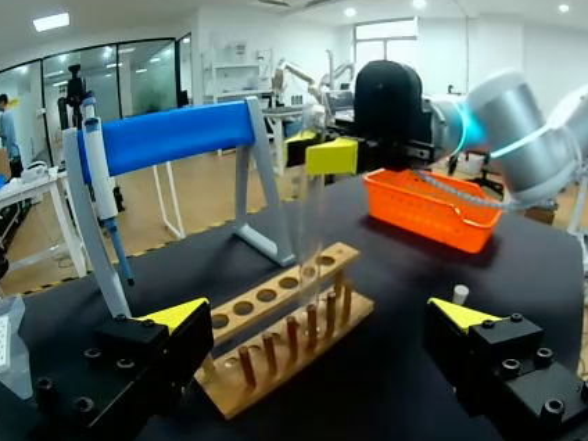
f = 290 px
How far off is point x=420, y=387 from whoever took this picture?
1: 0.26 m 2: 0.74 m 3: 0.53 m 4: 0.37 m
1

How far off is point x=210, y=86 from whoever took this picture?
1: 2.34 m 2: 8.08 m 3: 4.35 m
3

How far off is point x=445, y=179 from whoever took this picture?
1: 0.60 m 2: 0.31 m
1

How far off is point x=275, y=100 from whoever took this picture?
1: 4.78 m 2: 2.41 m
1

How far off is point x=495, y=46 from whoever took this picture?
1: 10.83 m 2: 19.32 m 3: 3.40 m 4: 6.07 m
3

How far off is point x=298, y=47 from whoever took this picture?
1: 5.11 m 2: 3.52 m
1

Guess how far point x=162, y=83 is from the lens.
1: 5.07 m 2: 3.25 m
1

